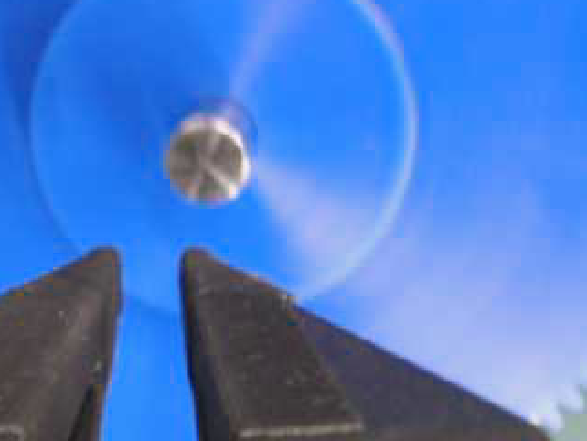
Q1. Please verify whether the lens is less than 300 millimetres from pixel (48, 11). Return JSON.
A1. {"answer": true}

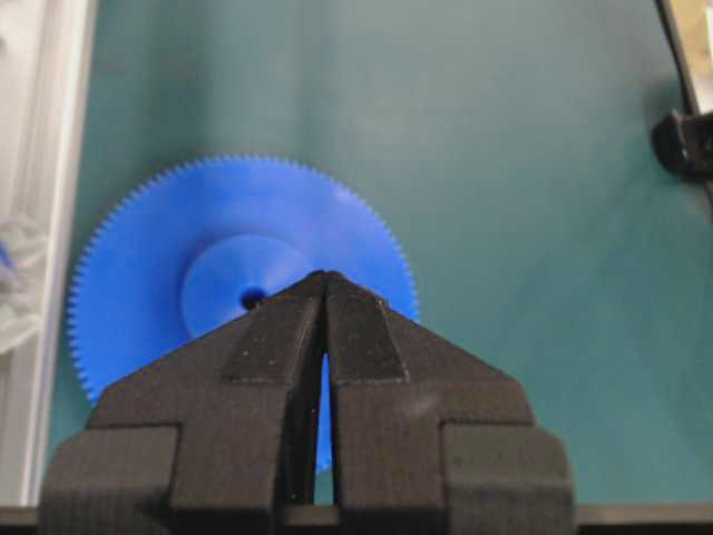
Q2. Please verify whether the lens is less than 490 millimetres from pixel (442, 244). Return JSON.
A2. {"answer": true}

